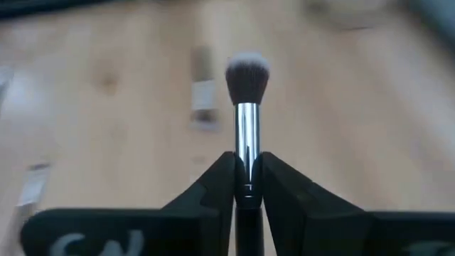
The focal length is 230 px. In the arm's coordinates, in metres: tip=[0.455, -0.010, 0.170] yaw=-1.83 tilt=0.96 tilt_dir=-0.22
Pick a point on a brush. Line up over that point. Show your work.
Brush: pixel (247, 107)
Where the gripper would land: (248, 167)
Error right in the image: about -0.001 m
Error up in the image: about 0.018 m
Image right, in the arm's axes = (cos(yaw), sin(yaw)) = (cos(-1.83), sin(-1.83)) = (-0.256, -0.967)
Image up, in the arm's axes = (-sin(yaw), cos(yaw)) = (0.967, -0.256)
Move = error right * image right + error up * image up = -0.001 * (-0.256, -0.967) + 0.018 * (0.967, -0.256) = (0.018, -0.004) m
New position = tip + move = (0.455, -0.010) + (0.018, -0.004) = (0.473, -0.014) m
Distance to move = sqrt(0.018^2 + (-0.004)^2) = 0.018 m
Lined up before moving (within 0.02 m)? 0.018 < 0.02, so yes
